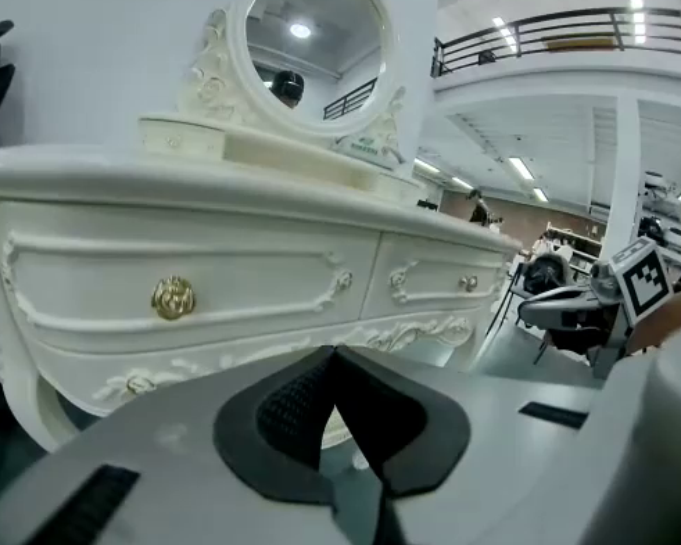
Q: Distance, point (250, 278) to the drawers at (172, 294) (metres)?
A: 0.063
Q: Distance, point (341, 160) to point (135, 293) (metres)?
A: 0.465
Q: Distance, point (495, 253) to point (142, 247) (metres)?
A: 0.505
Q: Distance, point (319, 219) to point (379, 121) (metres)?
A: 0.573
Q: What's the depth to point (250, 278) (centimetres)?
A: 16.8
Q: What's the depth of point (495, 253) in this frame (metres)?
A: 0.360
